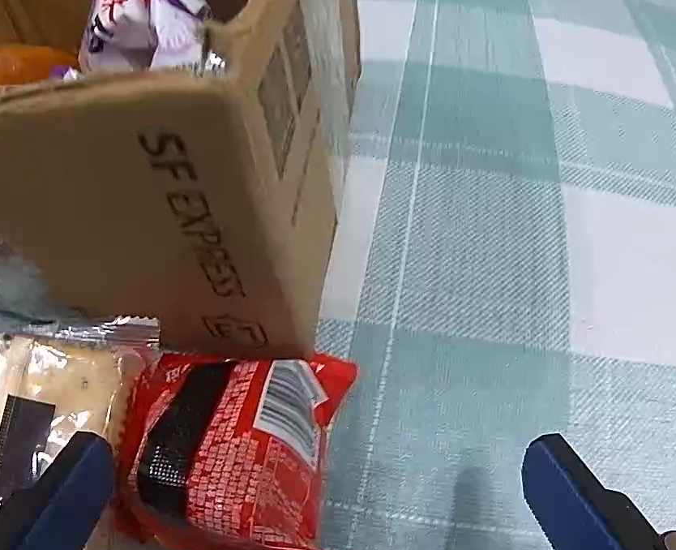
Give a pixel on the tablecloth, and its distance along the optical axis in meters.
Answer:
(620, 228), 0.199 meters

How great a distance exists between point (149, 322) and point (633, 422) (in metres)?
0.173

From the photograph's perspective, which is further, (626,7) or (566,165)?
(626,7)

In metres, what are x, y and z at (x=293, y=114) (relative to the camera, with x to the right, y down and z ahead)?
(-0.011, -0.040, 0.120)

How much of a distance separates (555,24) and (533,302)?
0.758 ft

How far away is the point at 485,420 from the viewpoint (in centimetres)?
16.0

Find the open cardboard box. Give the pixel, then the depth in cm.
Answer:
[101, 195], 10.2 cm

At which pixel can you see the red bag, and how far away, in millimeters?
(231, 455), 118 millimeters

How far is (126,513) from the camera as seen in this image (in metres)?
0.126

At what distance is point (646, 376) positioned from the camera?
6.37 inches

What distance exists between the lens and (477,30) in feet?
0.951

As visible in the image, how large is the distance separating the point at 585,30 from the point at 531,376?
26.5 centimetres

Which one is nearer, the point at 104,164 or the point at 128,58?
the point at 104,164

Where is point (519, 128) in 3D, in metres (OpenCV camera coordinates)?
(0.093, -0.075, 0.236)

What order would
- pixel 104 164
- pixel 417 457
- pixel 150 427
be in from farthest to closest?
pixel 417 457
pixel 150 427
pixel 104 164

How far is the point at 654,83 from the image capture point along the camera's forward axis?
25.7 cm

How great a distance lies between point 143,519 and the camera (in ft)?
0.387

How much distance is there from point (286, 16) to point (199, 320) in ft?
0.299

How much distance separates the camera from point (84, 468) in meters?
0.089

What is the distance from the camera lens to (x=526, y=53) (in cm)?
27.3
